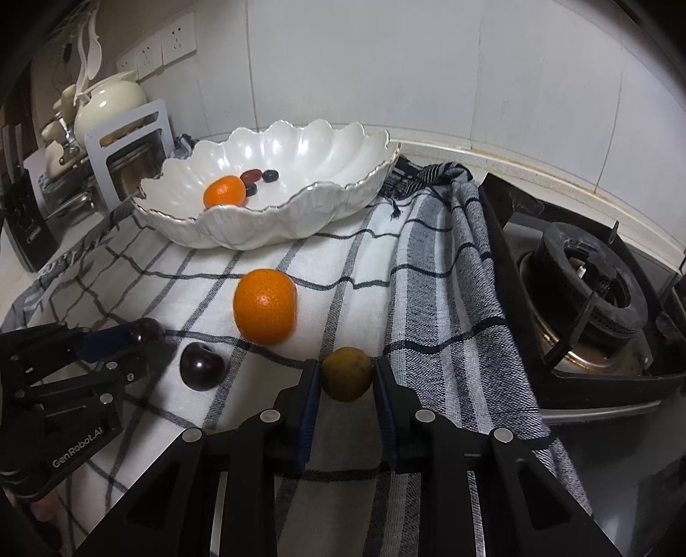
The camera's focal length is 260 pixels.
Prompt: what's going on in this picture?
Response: a black gripper is holding a small brownish-yellow round fruit over a kitchen counter, with an orange, a dark cherry-like fruit and a white bowl with a few fruits in it nearby, while another gripper reaches in from the left.

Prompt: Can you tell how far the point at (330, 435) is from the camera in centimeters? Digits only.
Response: 12.0

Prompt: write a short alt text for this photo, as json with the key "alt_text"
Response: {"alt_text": "a black gripper holding a small round fruit above a cloth-covered kitchen counter, with a scalloped white bowl behind and a gas stove to the right"}

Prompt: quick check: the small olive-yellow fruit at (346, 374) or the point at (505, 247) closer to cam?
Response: small olive-yellow fruit at (346, 374)

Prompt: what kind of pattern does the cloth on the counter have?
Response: dark checks and stripes on white

